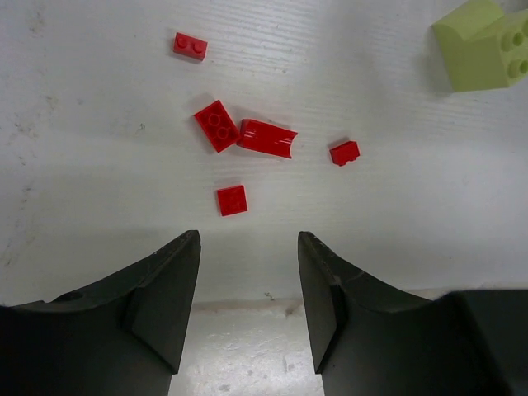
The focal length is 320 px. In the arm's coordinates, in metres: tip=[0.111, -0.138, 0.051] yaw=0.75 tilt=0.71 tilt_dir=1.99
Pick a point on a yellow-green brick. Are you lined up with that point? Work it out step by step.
Yellow-green brick: at (483, 41)
Going straight down, the gripper lands at: (235, 213)
Offset right in the image ≈ 0.139 m
Offset up in the image ≈ 0.096 m
Image right, in the arm's axes = (cos(yaw), sin(yaw)) = (cos(0.75), sin(0.75)) = (0.732, 0.682)
Image up, in the arm's axes = (-sin(yaw), cos(yaw)) = (-0.682, 0.732)
Move = offset right × image right + offset up × image up = 0.139 × (0.732, 0.682) + 0.096 × (-0.682, 0.732) = (0.036, 0.165) m
Target = tip + move = (0.111, -0.138) + (0.036, 0.165) = (0.147, 0.027) m
Length of the move = √(0.036² + 0.165²) = 0.169 m
Lined up (within 0.02 m)? 0.169 ≥ 0.02, so no
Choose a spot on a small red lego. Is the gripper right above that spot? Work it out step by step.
Small red lego: at (232, 198)
Going straight down, the gripper lands at: (235, 213)
Offset right in the image ≈ -0.001 m
Offset up in the image ≈ 0.009 m
Image right, in the arm's axes = (cos(yaw), sin(yaw)) = (cos(0.75), sin(0.75)) = (0.732, 0.682)
Image up, in the arm's axes = (-sin(yaw), cos(yaw)) = (-0.682, 0.732)
Move = offset right × image right + offset up × image up = -0.001 × (0.732, 0.682) + 0.009 × (-0.682, 0.732) = (-0.007, 0.006) m
Target = tip + move = (0.111, -0.138) + (-0.007, 0.006) = (0.104, -0.132) m
Length of the move = √((-0.007)² + 0.006²) = 0.009 m
Lined up (within 0.02 m)? 0.009 < 0.02, so yes
